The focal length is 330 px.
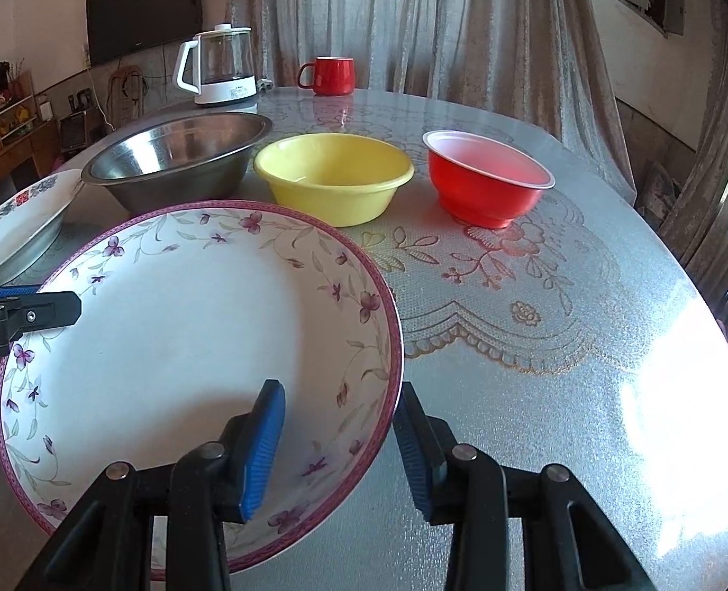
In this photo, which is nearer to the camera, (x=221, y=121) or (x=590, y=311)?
(x=590, y=311)

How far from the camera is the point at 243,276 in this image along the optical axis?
0.172 meters

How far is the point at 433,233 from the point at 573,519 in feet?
0.683

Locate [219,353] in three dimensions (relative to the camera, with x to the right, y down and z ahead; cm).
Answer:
(-6.6, 2.7, 13.8)

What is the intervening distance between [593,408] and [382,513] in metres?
0.128

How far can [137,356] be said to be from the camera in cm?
12.9

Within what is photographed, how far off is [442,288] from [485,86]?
171.4 centimetres

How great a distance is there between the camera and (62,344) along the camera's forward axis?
12.0cm

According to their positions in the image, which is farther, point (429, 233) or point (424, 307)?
point (429, 233)

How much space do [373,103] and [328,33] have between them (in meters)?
1.275

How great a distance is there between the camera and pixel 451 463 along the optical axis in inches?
2.86

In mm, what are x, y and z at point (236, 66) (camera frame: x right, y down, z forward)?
(-240, -457, 490)

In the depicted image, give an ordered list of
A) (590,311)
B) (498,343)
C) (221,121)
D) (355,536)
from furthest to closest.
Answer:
(221,121) → (590,311) → (498,343) → (355,536)

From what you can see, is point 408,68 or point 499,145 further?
point 408,68

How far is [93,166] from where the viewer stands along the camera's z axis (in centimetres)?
19.1

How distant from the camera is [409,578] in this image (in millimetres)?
83

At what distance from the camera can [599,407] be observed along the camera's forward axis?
140mm

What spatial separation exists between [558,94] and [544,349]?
1708 mm

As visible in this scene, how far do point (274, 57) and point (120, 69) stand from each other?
3.756 ft

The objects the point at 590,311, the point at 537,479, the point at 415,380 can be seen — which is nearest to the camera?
the point at 537,479

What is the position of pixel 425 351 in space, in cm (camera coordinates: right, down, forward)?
(3.0, 2.8, 15.8)

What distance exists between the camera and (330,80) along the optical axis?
1.852 ft

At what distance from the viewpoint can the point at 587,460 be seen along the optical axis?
118 millimetres
